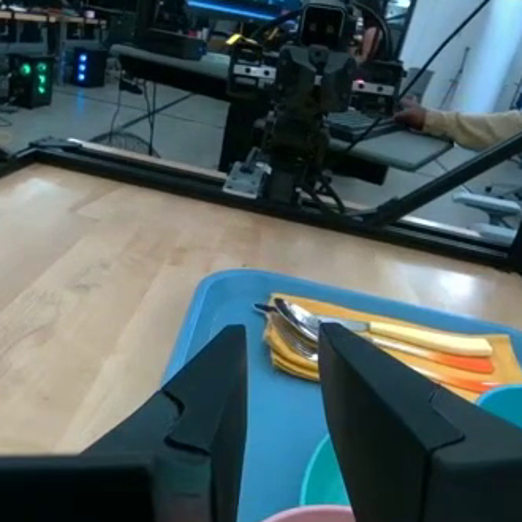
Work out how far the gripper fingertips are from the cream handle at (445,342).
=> My estimate: 402mm.
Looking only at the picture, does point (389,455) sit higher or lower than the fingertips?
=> Point (389,455) is lower in the picture.
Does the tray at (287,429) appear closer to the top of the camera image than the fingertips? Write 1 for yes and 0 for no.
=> 0.
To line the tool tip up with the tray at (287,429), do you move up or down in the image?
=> That's a move down.
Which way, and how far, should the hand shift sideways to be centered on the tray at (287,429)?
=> Close to 27mm right.
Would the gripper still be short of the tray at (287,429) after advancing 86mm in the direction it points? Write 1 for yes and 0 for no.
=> 1
